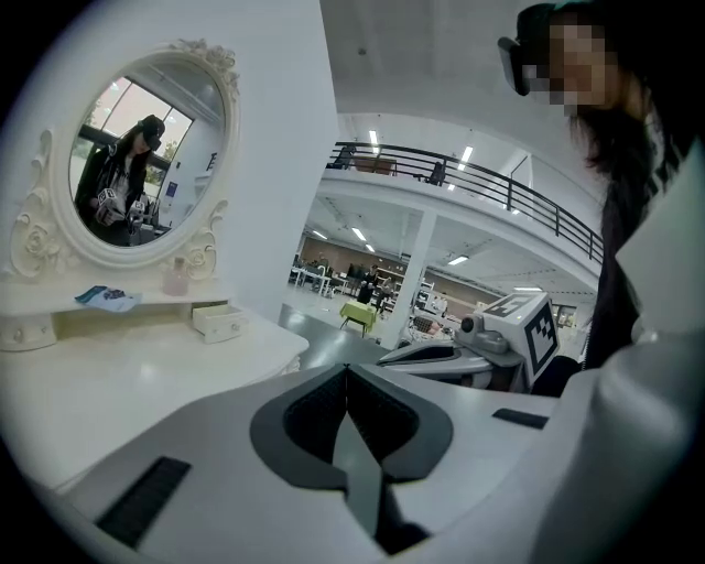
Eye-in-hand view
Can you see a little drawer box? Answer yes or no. Yes
